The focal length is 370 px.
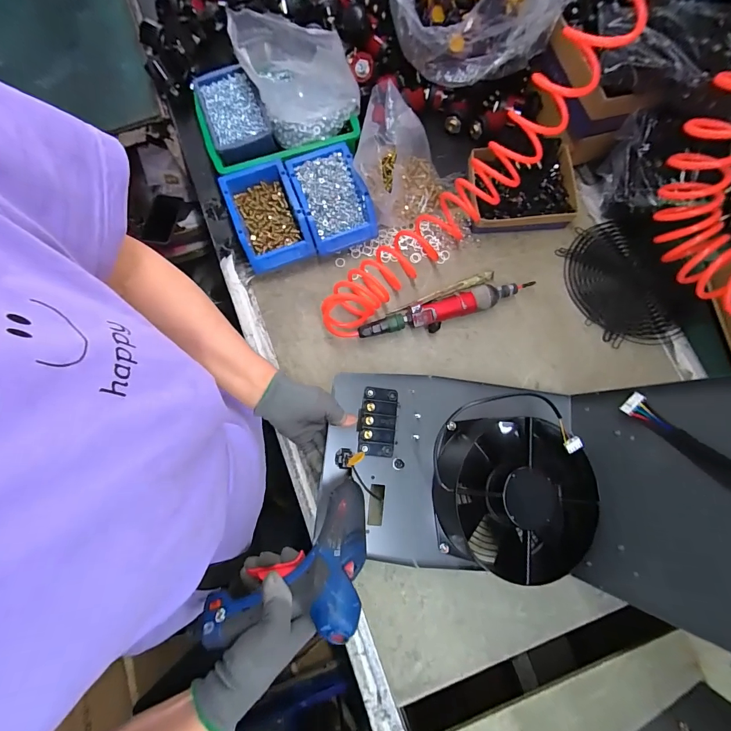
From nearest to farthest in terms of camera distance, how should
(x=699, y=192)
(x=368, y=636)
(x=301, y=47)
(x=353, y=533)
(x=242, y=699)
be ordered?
1. (x=242, y=699)
2. (x=353, y=533)
3. (x=699, y=192)
4. (x=368, y=636)
5. (x=301, y=47)

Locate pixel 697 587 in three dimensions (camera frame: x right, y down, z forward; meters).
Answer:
(0.353, 0.237, 0.396)

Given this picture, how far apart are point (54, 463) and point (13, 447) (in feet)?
0.068

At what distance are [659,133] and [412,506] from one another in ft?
2.235

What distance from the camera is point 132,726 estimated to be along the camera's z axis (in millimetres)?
307

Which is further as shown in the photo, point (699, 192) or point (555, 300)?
point (555, 300)

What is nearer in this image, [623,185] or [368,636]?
[368,636]

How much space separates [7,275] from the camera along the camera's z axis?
19.6cm

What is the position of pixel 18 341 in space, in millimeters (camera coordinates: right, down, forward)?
(-172, -12, 184)

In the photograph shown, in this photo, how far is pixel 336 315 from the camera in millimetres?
618

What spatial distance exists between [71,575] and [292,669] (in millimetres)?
928

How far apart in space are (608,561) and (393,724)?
366 mm

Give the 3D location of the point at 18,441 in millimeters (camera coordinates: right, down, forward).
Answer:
(-162, 36, 173)

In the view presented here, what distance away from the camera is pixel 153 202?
40.87 inches

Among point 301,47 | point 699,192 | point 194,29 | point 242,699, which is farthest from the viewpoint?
point 194,29

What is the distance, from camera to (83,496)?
0.655ft

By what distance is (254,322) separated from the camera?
62.7cm

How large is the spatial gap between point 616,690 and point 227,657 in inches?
21.02

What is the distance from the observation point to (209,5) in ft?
2.171

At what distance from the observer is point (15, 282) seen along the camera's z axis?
19.9cm

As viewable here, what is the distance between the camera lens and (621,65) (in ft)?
1.646

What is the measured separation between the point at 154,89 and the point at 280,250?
1.441ft

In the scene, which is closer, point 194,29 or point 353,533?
point 353,533
